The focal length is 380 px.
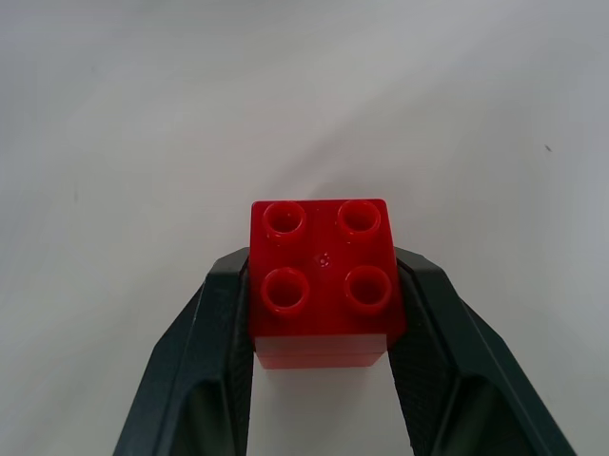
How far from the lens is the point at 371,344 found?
7.8 centimetres

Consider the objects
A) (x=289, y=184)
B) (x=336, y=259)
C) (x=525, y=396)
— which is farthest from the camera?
(x=289, y=184)

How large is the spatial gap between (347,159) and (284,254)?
72mm

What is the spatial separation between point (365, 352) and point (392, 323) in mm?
17

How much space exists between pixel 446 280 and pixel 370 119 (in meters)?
0.094

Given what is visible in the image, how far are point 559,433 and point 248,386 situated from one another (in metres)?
0.051

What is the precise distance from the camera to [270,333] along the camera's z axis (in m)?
0.072

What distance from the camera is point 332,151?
0.142m

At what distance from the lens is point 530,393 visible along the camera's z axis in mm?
57

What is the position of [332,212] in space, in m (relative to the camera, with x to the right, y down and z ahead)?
(0.008, -0.003, 0.083)

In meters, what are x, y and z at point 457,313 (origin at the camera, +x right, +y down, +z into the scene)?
(0.027, 0.015, 0.065)

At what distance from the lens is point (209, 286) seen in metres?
0.070

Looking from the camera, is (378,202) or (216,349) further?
(378,202)

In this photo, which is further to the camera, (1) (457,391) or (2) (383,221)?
(2) (383,221)

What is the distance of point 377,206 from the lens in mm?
82

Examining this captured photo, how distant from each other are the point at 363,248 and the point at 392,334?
0.060ft

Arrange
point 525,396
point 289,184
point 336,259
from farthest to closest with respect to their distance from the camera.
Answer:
point 289,184 → point 336,259 → point 525,396

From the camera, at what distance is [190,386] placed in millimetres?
57

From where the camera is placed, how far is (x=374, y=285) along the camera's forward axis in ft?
0.247

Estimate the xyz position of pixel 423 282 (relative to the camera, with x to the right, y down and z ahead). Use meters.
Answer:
(0.024, 0.011, 0.071)

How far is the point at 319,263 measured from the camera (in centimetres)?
7.8

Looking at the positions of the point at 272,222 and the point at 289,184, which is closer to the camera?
the point at 272,222

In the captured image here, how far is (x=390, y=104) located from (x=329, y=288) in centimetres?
10.4
